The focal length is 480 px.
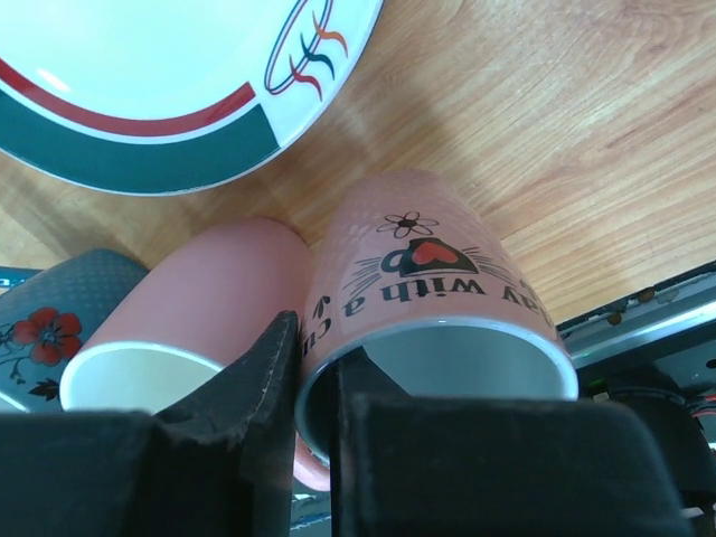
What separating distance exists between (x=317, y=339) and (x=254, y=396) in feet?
0.10

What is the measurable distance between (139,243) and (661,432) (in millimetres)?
266

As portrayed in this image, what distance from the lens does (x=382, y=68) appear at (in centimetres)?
18.5

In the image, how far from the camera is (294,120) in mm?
164

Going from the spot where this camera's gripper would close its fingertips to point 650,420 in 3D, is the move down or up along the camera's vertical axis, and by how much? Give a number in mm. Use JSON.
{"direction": "down", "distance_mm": 52}

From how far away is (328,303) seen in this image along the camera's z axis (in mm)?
121

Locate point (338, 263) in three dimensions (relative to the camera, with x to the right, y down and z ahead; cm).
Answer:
(-0.6, -0.1, 13.5)

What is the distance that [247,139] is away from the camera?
173 millimetres

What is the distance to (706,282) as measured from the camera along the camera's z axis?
0.735ft

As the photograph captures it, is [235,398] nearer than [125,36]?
Yes

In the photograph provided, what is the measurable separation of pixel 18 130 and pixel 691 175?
0.27 metres

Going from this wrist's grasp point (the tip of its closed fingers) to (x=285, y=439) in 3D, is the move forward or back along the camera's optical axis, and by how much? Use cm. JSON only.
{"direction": "back", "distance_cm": 5.0}

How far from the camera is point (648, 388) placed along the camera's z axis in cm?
23.9

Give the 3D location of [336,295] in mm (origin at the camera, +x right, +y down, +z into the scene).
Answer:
(-6, 7, 120)

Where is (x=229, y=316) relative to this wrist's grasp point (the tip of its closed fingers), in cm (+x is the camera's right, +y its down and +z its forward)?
(-2.8, -0.2, 0.4)

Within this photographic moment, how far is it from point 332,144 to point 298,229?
0.152 ft

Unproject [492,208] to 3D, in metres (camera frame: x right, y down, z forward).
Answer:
(0.058, -0.026, 0.212)

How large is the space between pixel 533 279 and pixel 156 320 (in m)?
0.17

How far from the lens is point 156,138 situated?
0.605ft

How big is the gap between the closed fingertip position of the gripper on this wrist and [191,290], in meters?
0.04

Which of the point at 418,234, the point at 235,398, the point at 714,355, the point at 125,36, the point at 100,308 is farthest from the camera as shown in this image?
the point at 714,355

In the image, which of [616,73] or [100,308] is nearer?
[616,73]

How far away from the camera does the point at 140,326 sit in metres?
0.14

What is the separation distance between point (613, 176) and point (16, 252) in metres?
0.31

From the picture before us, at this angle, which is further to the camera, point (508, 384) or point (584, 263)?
point (584, 263)

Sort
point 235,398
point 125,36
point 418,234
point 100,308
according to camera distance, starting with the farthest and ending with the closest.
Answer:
point 100,308 → point 125,36 → point 418,234 → point 235,398

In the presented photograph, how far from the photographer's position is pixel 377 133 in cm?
20.0
